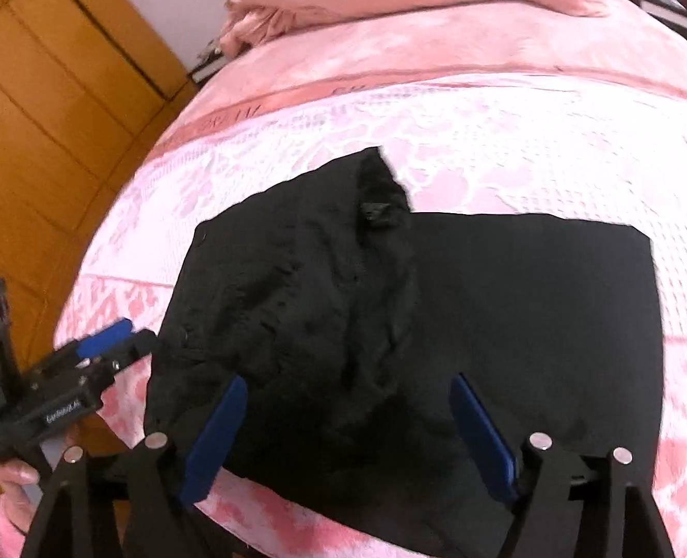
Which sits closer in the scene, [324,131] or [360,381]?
[360,381]

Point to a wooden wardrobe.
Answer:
(37, 86)

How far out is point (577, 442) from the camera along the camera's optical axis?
0.120 metres

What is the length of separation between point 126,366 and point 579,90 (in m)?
0.588

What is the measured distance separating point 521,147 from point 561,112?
0.093 m

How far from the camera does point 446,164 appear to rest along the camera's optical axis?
1.005 ft

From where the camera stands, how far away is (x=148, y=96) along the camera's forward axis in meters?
1.666

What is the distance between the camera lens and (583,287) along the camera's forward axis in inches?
6.25

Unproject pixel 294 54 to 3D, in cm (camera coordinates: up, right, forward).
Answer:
(64.7, -14.1, 73.4)

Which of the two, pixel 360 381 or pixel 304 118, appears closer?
pixel 360 381

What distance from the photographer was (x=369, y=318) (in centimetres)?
20.5

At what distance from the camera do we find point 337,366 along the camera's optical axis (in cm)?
19.5

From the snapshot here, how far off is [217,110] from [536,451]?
36.94 inches

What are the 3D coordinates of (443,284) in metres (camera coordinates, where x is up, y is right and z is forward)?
(-0.003, 0.066, 0.203)

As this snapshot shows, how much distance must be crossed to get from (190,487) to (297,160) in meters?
0.423

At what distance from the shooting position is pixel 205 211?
47.4 centimetres

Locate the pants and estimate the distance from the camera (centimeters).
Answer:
(528, 293), 17.5 centimeters

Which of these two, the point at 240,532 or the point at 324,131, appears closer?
the point at 240,532

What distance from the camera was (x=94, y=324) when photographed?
0.503 metres
